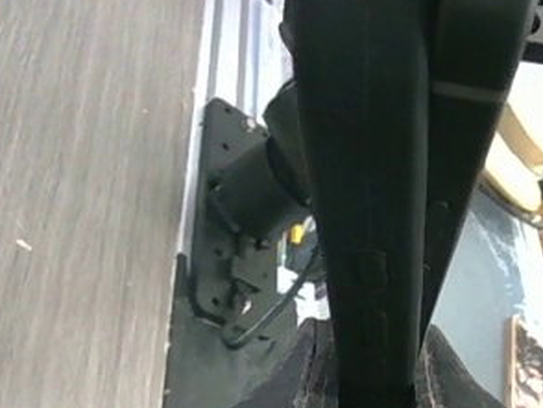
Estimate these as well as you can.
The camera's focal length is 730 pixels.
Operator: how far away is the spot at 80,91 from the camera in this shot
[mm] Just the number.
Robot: 507
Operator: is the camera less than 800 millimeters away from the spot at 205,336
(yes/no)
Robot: Yes
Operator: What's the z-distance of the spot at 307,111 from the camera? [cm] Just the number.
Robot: 7.3
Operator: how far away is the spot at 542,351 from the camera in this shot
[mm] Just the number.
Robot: 797
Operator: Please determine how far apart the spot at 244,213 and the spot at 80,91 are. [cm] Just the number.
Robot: 13.3
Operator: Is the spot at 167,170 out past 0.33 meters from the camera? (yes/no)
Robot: Yes
